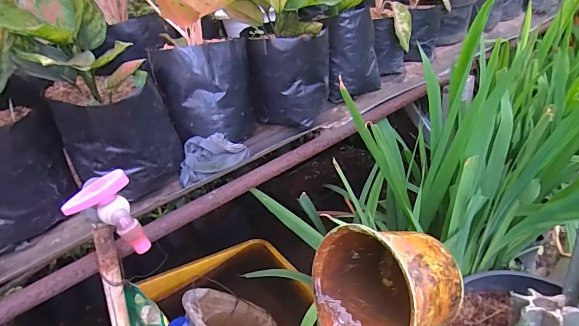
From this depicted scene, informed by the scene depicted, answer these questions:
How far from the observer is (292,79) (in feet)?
2.118

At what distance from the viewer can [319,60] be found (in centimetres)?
65.3

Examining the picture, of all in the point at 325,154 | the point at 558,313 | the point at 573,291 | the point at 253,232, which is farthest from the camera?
the point at 325,154

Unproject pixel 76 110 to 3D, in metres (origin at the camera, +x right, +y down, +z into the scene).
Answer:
(-0.274, -0.067, 0.470)

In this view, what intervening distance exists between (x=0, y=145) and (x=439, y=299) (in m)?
0.514

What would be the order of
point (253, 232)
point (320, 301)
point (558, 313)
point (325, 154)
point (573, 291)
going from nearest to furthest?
point (320, 301) < point (558, 313) < point (573, 291) < point (253, 232) < point (325, 154)

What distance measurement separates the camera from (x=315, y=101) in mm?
678

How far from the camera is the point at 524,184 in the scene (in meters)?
0.771

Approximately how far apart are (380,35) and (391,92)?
12.6 centimetres

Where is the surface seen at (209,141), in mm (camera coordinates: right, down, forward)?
(-126, -34, 574)

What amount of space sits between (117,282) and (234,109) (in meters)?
0.307

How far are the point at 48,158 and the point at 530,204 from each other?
2.927 ft

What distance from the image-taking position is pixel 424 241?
420mm

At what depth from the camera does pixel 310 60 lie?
639mm

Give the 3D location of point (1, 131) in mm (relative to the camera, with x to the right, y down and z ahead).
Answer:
(-331, -36, 421)

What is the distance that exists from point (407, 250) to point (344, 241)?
0.085 metres

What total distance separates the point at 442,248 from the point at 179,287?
2.307ft

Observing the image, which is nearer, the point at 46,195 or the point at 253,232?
the point at 46,195

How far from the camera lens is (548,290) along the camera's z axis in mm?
744

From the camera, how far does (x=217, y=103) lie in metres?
0.585

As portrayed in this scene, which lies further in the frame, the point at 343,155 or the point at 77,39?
the point at 343,155

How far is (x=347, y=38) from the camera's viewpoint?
705mm

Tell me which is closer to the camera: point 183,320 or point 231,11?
point 183,320
